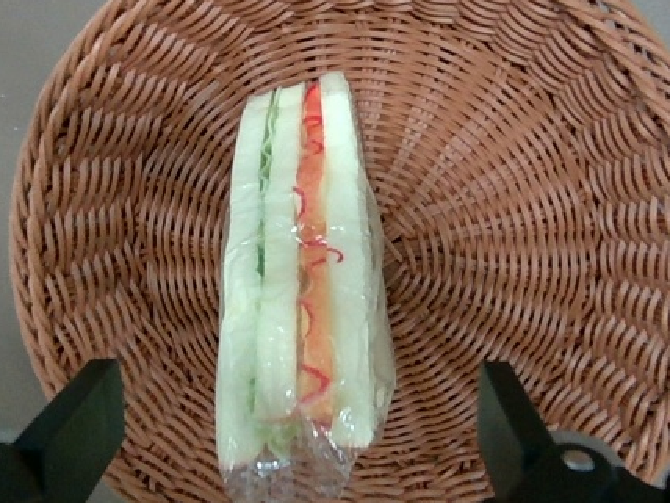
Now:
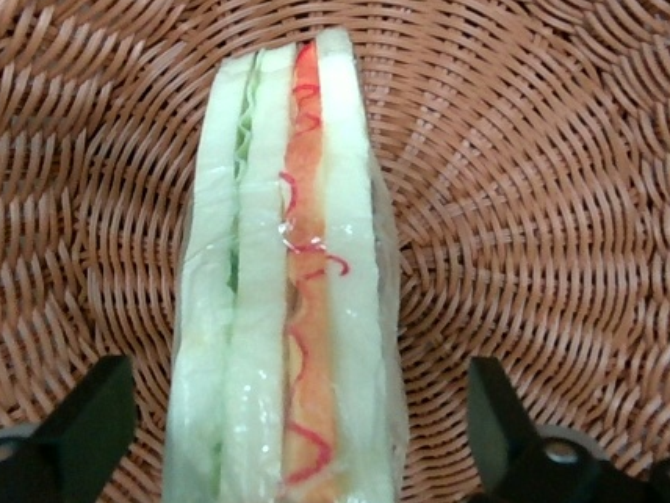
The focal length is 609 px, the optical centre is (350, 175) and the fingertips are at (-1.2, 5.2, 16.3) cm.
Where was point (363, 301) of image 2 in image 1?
[353, 280]
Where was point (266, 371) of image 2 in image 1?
[284, 327]
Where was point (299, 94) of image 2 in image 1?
[308, 124]
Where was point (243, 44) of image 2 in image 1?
[264, 82]
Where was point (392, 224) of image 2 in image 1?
[378, 225]
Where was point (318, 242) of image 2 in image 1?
[321, 238]
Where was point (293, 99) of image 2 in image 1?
[303, 128]
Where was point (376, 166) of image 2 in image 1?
[365, 180]
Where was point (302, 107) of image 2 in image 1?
[310, 135]
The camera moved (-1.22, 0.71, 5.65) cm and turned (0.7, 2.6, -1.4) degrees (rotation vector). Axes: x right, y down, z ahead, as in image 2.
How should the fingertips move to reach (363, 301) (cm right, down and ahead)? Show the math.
Match in image 1: (353, 280)
Lens distortion: small
Corrected for the turn = (353, 280) rotated by (-0.7, -2.6, 1.4) degrees = (323, 287)
Disparity in x = 323 − 363 = -40 px
Pixels from centre = 323 − 350 = -27 px
Depth = (focal length × move right − pixels from centre × move ahead) / disparity = (609 × (-1.22) − (-27) × 5.65) / (-40) = (-742.98 − (-152.55)) / (-40) = -590.43 / (-40) = 14.8 cm
Right of the camera = (x − centre x) × depth / focal length = (363 − 350) × 14.8 / 609 = 0.3 cm
Down from the camera = (y − centre y) × depth / focal length = (301 − 175) × 14.8 / 609 = 3.1 cm
Offset = (right, down, depth) − fingertips = (0.3, 3.1, 14.8) − (-1.2, 5.2, 16.3) = (1.5, -2.1, -1.5) cm
Would the fingertips close on that exact spot? no
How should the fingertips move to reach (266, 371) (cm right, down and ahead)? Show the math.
Match in image 1: (284, 327)
Lens distortion: small
Corrected for the turn = (284, 327) rotated by (-0.7, -2.6, 1.4) degrees = (252, 334)
Disparity in y = 334 − 371 = -37 px
Pixels from centre = 334 − 175 = 159 px
Depth = (focal length × move down − pixels from centre × move ahead) / disparity = (609 × 0.71 − 159 × 5.65) / (-37) = (432.39 − 898.35) / (-37) = -465.96 / (-37) = 12.6 cm
Right of the camera = (x − centre x) × depth / focal length = (266 − 350) × 12.6 / 609 = -1.7 cm
Down from the camera = (y − centre y) × depth / focal length = (371 − 175) × 12.6 / 609 = 4.1 cm
Offset = (right, down, depth) − fingertips = (-1.7, 4.1, 12.6) − (-1.2, 5.2, 16.3) = (-0.5, -1.1, -3.7) cm
Would the fingertips close on that exact spot? maybe
